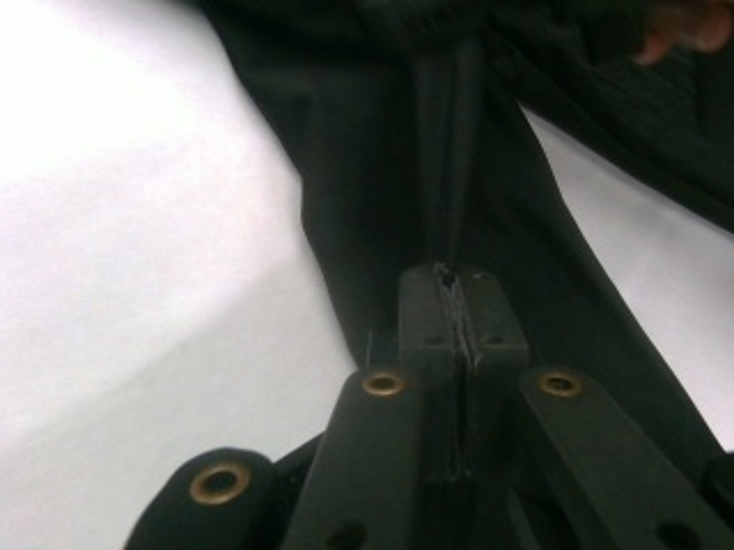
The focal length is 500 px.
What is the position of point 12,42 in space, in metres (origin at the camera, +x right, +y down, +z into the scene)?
(-0.115, -0.076, 0.168)

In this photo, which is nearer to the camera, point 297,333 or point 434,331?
point 434,331

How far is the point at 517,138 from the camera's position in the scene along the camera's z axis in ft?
0.703

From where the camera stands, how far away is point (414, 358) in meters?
0.080

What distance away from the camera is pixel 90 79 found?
0.169 meters

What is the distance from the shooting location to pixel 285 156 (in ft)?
0.578

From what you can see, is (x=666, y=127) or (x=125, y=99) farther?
(x=666, y=127)

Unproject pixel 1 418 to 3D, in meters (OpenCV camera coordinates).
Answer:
(-0.082, 0.032, 0.115)

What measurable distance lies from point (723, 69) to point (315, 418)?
18.9 centimetres

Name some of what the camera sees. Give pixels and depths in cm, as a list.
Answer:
- black fabric [402, 138]: 18.0 cm

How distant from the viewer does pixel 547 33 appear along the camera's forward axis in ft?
0.793

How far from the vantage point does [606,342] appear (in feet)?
0.567

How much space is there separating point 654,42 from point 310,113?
0.129m

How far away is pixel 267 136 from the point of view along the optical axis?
17.8 centimetres

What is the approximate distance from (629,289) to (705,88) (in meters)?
0.082

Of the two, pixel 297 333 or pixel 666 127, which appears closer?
pixel 297 333

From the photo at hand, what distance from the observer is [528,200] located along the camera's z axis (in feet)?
0.640

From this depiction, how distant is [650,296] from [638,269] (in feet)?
0.042
